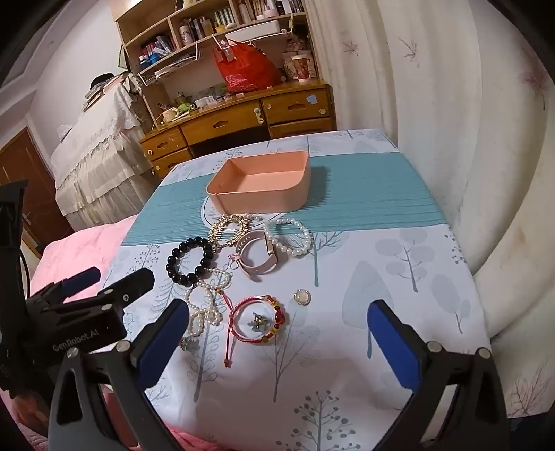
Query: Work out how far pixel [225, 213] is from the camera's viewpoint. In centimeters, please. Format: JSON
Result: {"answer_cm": 37.0}
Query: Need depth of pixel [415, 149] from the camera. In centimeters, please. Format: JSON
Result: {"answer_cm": 32.9}
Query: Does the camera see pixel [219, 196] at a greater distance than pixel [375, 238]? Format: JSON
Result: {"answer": true}
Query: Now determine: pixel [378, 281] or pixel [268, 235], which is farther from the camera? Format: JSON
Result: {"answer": "pixel [268, 235]"}
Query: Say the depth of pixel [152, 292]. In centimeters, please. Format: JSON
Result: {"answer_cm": 29.2}
